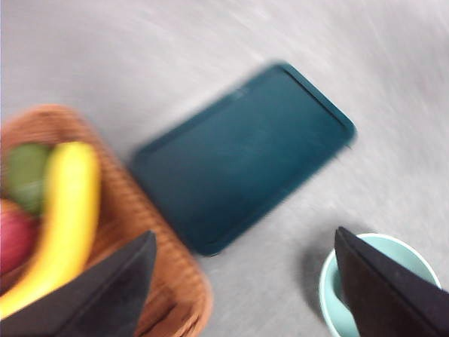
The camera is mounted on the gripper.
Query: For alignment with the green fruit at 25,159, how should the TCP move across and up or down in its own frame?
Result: Shift 22.6 cm left and 5.5 cm down.
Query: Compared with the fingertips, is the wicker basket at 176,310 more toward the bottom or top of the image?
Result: The wicker basket at 176,310 is nearer the bottom of the image than the fingertips.
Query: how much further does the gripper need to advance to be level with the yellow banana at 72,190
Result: Still 20.3 cm.
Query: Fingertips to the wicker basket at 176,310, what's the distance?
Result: Looks like 25.0 cm.
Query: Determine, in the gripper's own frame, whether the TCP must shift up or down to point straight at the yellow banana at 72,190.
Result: The gripper should go down.
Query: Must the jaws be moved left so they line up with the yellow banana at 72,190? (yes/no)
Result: Yes.
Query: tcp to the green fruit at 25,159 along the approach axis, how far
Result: Approximately 22.3 cm.
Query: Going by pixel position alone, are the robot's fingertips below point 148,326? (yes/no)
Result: No.
